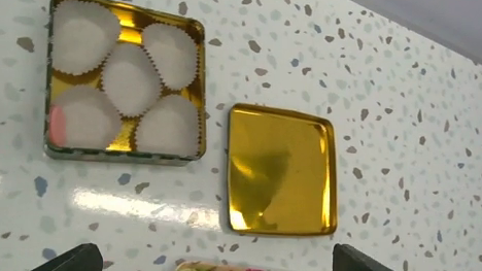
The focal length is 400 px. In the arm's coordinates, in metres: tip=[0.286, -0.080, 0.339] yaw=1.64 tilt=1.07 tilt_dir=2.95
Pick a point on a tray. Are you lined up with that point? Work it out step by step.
Tray: pixel (282, 150)
Where the gripper would land if it went straight down: (98, 252)
Error right in the picture ≈ 0.244 m
Error up in the picture ≈ 0.145 m
Picture right, in the arm's axes = (cos(yaw), sin(yaw)) = (cos(1.64), sin(1.64)) = (-0.069, 0.998)
Picture up, in the arm's axes = (-sin(yaw), cos(yaw)) = (-0.998, -0.069)
Move = error right × picture right + error up × picture up = 0.244 × (-0.069, 0.998) + 0.145 × (-0.998, -0.069) = (-0.162, 0.234) m
New position = tip + move = (0.286, -0.080) + (-0.162, 0.234) = (0.124, 0.154) m
Length of the move = √((-0.162)² + 0.234²) = 0.285 m
Lined up (within 0.02 m)? 0.285 ≥ 0.02, so no
